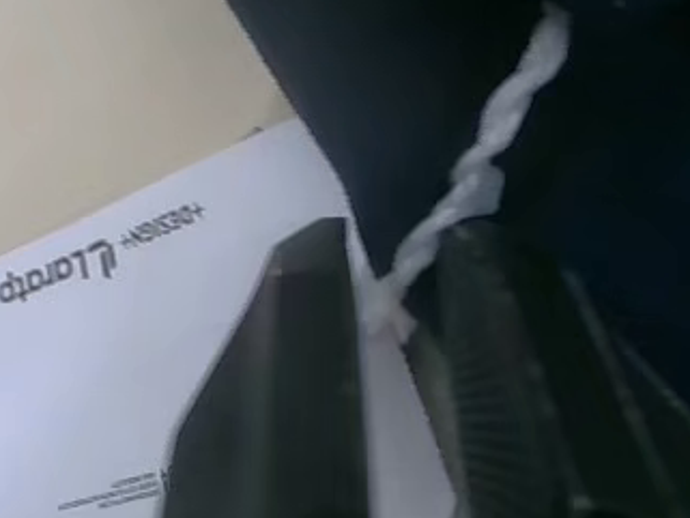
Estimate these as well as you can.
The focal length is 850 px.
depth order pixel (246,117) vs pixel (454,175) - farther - Pixel (246,117).
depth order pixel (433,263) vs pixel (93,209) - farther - Pixel (93,209).
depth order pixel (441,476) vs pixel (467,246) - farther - Pixel (441,476).
